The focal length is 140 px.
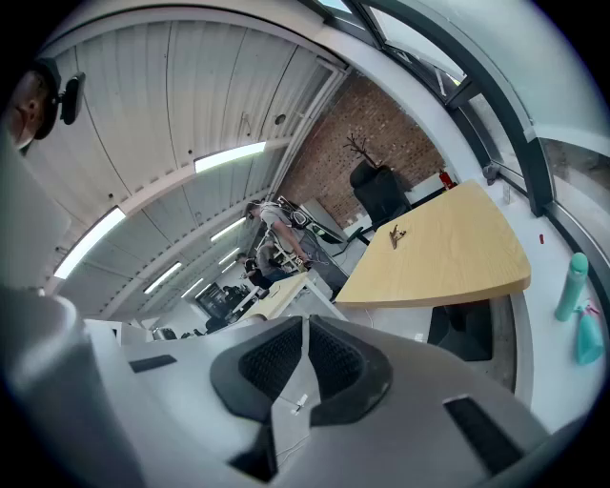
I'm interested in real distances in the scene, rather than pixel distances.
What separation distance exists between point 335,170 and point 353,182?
1775 mm

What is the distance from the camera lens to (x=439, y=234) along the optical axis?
387 millimetres

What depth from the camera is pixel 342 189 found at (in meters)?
3.023

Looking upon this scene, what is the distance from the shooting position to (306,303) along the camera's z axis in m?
2.547

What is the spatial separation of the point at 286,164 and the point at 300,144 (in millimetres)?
578

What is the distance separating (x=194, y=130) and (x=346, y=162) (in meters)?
2.606

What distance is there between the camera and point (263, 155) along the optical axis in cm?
282.4

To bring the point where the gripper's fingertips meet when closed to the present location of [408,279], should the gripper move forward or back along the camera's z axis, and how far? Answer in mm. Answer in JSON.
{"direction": "forward", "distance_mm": 265}

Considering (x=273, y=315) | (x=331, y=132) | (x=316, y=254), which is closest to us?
(x=273, y=315)

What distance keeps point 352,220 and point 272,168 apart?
2505 mm

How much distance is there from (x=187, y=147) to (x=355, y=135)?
270.9cm

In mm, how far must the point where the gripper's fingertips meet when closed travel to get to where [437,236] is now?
546

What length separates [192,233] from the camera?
2996 mm

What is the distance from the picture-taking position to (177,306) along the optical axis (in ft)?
12.997

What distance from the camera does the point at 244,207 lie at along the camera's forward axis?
3892mm

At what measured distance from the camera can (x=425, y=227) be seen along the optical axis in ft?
1.598

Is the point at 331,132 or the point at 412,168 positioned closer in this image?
the point at 412,168

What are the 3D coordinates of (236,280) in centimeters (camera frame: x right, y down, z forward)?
(-242.4, 125.4, 477.1)

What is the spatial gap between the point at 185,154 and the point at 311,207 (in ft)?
8.575

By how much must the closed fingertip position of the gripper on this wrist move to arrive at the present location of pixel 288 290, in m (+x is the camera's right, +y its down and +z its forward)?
(-0.138, 0.332, 1.097)

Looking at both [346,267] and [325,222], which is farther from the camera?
[325,222]

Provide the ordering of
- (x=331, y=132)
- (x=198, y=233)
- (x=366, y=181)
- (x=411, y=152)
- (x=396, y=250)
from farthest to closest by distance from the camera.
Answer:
(x=198, y=233) → (x=331, y=132) → (x=411, y=152) → (x=366, y=181) → (x=396, y=250)

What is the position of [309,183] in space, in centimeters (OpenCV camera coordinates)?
(10.1, -154.5, 343.5)

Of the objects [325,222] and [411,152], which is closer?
[411,152]

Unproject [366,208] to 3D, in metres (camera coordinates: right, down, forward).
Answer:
(0.656, -0.398, 1.455)

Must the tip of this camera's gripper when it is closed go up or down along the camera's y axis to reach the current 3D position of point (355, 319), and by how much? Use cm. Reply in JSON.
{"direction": "down", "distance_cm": 72.6}

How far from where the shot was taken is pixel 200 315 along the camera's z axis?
4.304 m
